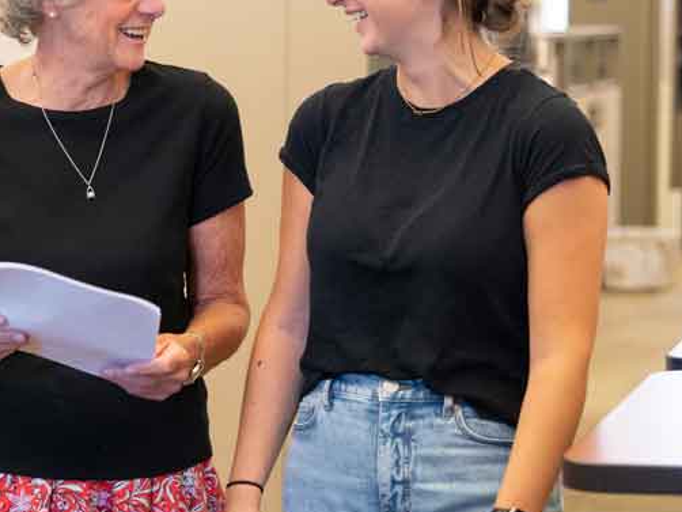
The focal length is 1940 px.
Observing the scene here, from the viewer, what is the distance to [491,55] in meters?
2.24

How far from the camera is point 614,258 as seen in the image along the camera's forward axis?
1129 cm

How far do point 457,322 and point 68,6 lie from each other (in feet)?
2.07

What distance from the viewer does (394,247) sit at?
2145mm

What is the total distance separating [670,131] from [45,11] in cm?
1160

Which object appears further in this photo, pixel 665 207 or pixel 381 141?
pixel 665 207

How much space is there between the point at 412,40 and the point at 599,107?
9.43 meters

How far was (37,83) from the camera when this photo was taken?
2426mm

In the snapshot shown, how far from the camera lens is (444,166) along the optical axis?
7.13 ft

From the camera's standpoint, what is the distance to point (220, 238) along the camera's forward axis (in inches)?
96.6

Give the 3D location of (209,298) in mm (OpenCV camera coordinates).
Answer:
(-168, 54, 2486)

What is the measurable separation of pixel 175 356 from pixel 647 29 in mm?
11199

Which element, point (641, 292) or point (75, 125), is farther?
point (641, 292)

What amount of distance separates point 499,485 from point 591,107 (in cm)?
927

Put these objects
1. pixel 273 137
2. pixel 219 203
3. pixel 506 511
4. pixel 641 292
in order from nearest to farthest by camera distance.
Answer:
pixel 506 511, pixel 219 203, pixel 273 137, pixel 641 292

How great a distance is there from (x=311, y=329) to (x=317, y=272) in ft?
0.22

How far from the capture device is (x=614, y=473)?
2.14 m

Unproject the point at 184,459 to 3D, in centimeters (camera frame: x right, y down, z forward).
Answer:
(-20, 25, 242)

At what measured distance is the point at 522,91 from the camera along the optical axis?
7.16 feet

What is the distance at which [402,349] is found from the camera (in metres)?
2.14

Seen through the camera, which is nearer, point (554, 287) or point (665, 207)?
point (554, 287)

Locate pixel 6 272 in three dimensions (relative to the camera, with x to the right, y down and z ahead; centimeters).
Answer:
(-37, 2, 213)

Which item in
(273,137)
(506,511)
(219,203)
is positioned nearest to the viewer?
(506,511)
